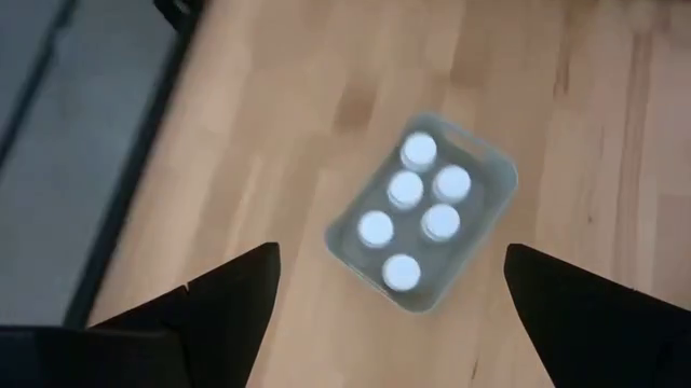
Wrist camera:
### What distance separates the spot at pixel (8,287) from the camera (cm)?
approx. 130.2 cm

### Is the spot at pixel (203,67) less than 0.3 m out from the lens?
no

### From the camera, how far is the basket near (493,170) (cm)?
approx. 44.2 cm

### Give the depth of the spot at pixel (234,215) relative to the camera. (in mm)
approx. 468 mm

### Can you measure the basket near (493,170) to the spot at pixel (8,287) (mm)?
approx. 1737 mm

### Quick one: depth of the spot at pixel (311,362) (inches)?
approx. 16.5 in

